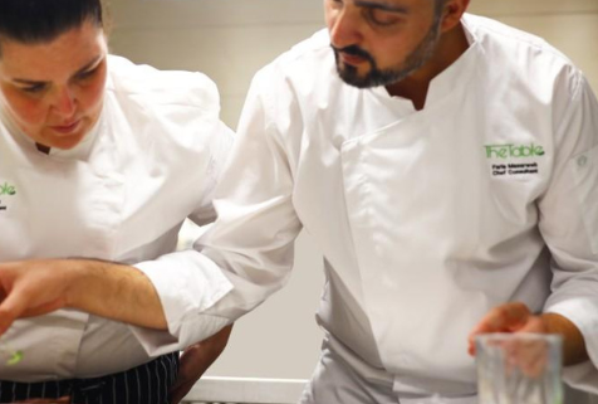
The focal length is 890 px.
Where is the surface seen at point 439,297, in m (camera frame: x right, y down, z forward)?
(0.21, 0.14, 1.35)

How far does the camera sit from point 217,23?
4.71 m

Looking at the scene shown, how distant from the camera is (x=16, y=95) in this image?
1281 mm

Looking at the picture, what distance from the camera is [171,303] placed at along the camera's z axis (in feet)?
4.09

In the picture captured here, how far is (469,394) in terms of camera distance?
134 centimetres

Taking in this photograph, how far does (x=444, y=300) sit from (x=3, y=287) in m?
0.64

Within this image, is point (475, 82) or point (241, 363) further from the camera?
point (241, 363)

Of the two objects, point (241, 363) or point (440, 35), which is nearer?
point (440, 35)

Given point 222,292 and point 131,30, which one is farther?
point 131,30

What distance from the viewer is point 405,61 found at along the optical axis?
1.36m

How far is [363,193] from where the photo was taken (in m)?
1.39

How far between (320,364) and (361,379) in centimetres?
10

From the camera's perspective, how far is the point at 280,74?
148 cm

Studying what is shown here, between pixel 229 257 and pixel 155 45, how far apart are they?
379 centimetres

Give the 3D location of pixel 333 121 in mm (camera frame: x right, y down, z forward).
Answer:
(55, -129, 1441)

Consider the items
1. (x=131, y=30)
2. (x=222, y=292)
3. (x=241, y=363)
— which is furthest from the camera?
(x=131, y=30)

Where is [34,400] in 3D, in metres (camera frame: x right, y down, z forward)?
(-0.37, 0.28, 1.23)

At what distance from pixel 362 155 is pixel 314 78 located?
17 centimetres

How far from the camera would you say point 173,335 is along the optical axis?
1282 millimetres

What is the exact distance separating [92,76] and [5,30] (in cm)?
14

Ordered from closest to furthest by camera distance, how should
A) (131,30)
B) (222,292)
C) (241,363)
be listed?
(222,292) < (241,363) < (131,30)

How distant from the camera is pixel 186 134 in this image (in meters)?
1.51

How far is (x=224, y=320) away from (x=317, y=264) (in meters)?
0.90
